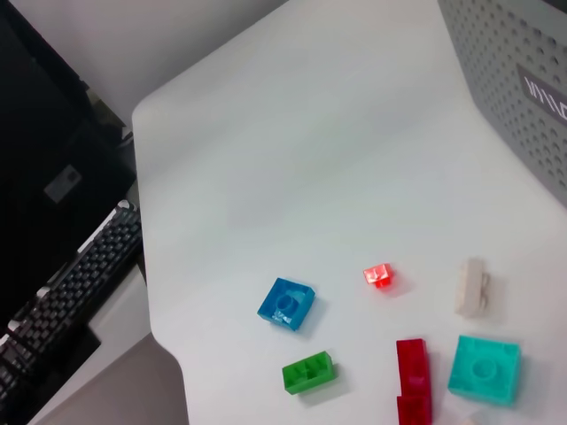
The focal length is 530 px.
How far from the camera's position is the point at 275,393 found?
0.350 metres

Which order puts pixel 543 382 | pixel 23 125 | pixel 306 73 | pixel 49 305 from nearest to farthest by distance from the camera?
1. pixel 543 382
2. pixel 306 73
3. pixel 23 125
4. pixel 49 305

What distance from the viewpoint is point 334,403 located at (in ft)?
1.067

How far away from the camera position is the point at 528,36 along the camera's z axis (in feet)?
0.760

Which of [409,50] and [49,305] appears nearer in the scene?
[409,50]

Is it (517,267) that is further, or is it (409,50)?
(409,50)

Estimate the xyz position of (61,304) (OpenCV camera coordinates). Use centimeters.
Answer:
(-34.8, 13.5, 82.8)

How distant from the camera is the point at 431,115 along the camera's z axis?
0.434 m

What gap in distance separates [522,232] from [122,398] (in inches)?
23.92

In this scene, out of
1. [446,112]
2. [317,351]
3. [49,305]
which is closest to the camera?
[317,351]

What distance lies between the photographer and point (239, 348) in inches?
15.25

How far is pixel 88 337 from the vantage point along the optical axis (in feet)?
2.573

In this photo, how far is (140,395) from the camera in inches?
29.07

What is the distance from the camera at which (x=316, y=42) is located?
0.593 m

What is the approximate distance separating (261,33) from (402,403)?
1.685 ft

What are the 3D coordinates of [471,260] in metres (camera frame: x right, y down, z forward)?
(0.110, 0.027, 0.326)

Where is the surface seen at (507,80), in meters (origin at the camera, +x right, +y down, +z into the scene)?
(0.118, -0.074, 0.293)

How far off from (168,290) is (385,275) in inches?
8.11

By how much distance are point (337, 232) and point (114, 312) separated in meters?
0.500

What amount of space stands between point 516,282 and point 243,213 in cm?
24.1

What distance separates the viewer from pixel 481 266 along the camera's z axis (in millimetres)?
322

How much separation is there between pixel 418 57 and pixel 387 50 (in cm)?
4.2
